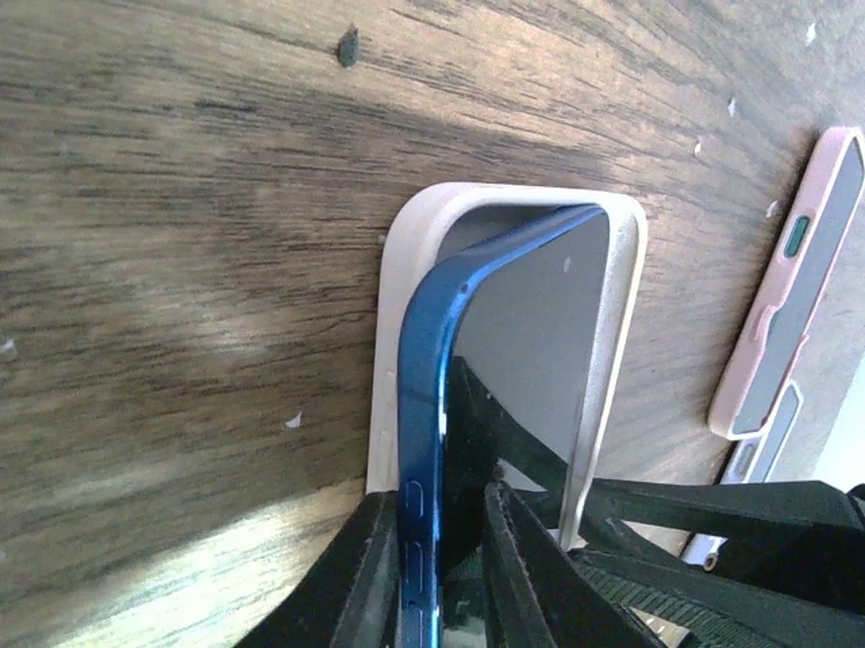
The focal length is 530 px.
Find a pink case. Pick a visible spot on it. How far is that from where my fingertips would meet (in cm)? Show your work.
Where the fingertips would meet: at (441, 521), depth ≈ 9.5 cm
Pink case: at (833, 145), depth ≈ 22.9 cm
Forward = object depth - fingertip depth = 22.9 - 9.5 = 13.4 cm
Right of the fingertips ≈ 17.3 cm
Down from the fingertips ≈ -11.5 cm
Total distance = √(forward² + right² + down²) = √(13.4² + 17.3² + (-11.5)²) = 24.7 cm
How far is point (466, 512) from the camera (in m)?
0.09
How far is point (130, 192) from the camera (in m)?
0.07
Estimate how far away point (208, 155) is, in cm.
7.0
